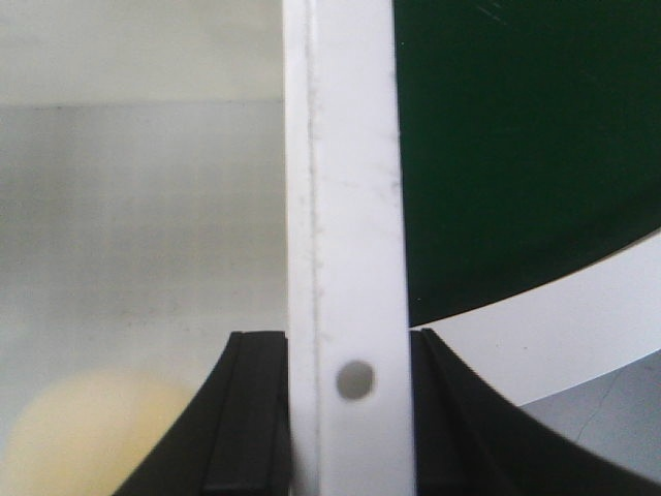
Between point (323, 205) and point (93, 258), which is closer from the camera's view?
point (323, 205)

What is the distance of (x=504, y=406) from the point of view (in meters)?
0.08

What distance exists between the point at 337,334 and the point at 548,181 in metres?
0.35

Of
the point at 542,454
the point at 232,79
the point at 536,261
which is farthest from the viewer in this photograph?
the point at 536,261

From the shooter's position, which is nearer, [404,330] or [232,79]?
[404,330]

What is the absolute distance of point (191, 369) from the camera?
302 millimetres

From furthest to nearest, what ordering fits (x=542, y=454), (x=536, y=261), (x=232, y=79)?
(x=536, y=261) > (x=232, y=79) > (x=542, y=454)

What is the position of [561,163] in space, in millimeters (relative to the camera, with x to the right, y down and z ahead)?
(175, -52, 389)

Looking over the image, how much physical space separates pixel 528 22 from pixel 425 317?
0.26 metres

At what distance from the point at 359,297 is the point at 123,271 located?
10.34 inches

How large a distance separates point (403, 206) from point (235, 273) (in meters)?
0.14

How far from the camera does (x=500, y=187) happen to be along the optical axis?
38.5cm

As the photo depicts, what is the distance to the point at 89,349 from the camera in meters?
0.30

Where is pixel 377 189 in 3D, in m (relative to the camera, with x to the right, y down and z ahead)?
(0.009, -0.008, 0.092)

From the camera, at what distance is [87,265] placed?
31.5cm

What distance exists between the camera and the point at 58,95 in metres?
0.32

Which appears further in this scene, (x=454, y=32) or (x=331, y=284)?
(x=454, y=32)

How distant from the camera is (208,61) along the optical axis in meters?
0.28

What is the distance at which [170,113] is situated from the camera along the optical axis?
329 mm

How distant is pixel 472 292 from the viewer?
0.37m

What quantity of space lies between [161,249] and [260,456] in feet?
0.85

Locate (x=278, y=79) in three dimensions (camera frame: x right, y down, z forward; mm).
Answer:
(-30, -90, 300)

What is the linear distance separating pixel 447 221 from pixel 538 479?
0.32 m
